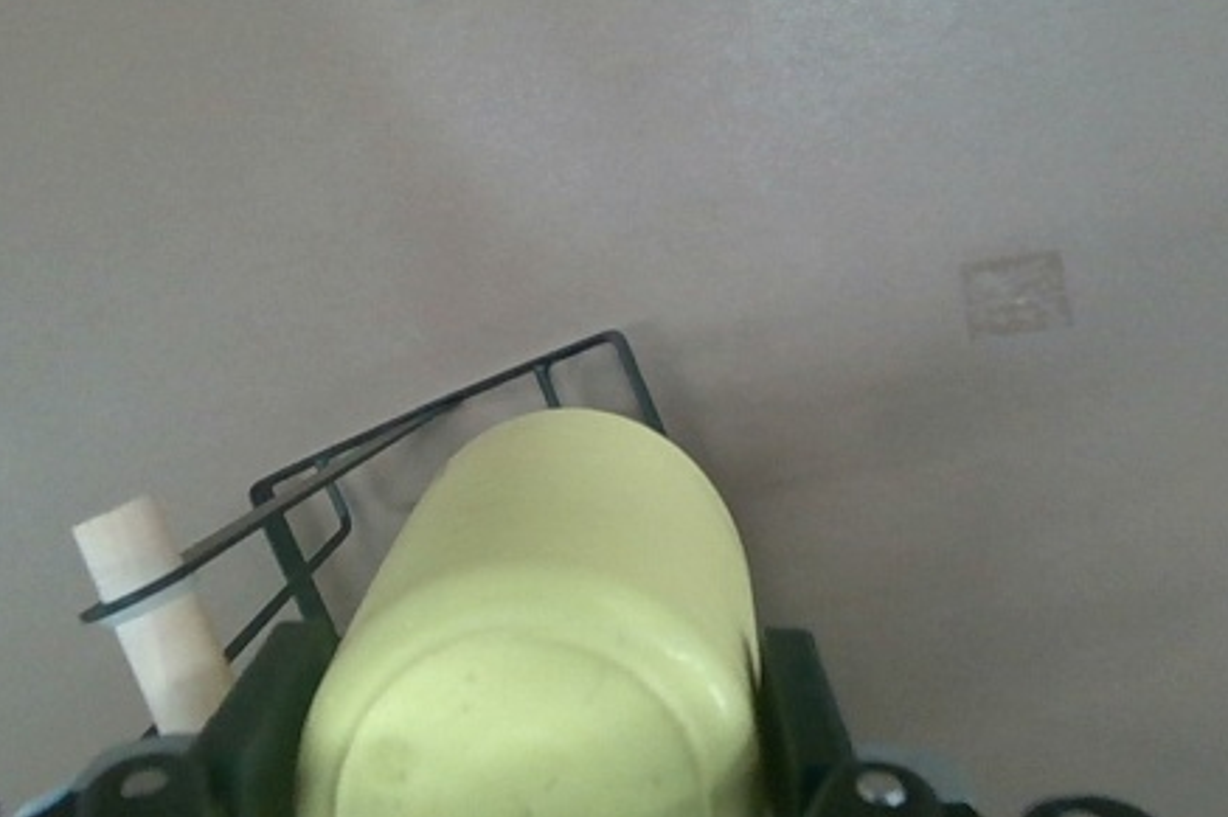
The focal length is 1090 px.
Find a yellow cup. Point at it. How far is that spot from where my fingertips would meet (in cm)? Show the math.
Where the fingertips would meet: pixel (550, 677), depth ≈ 16.4 cm
Yellow cup: pixel (532, 781), depth ≈ 12.9 cm
Forward = object depth − fingertip depth = 12.9 − 16.4 = -3.5 cm
Right of the fingertips ≈ 0.0 cm
Down from the fingertips ≈ 0.0 cm
Straight-line distance = √(forward² + right² + down²) = √((-3.5)² + 0.0² + 0.0²) = 3.5 cm
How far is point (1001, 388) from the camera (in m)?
0.324
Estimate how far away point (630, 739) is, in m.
0.129
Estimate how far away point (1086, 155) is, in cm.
31.7
